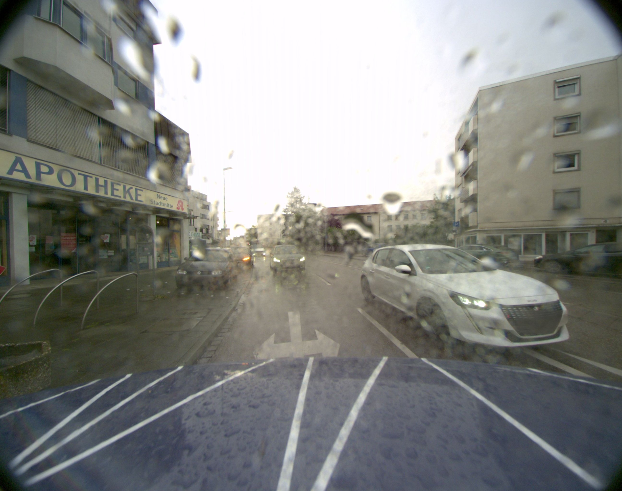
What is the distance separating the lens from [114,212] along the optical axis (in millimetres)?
10769

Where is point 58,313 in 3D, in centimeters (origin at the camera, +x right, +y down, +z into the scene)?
(-587, 151, 506)

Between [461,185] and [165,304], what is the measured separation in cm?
2942

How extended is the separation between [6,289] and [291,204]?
51.5 meters

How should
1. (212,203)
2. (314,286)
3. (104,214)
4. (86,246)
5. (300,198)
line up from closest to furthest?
(314,286) < (104,214) < (86,246) < (300,198) < (212,203)

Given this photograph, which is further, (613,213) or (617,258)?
(613,213)

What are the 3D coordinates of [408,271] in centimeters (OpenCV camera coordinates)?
(202, 49, 460)

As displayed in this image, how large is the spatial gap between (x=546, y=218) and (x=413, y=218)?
119 feet

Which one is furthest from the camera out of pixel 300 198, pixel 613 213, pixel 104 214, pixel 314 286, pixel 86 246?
pixel 300 198

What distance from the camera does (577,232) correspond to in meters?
16.1

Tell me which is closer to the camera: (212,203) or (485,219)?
(485,219)

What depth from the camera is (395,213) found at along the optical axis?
53.6 meters

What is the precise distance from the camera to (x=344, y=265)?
1550cm

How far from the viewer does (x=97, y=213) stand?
1040 centimetres

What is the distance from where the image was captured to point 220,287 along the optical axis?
7367 mm

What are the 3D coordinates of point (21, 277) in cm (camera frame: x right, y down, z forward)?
(-960, 98, 721)

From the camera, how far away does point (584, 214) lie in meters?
16.0

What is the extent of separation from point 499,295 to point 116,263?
47.9ft

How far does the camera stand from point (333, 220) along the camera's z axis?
2009 inches

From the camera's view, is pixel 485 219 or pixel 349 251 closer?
pixel 485 219

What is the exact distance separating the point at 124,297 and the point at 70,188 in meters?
5.38

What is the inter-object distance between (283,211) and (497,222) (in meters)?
47.8

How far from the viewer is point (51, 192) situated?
25.8ft
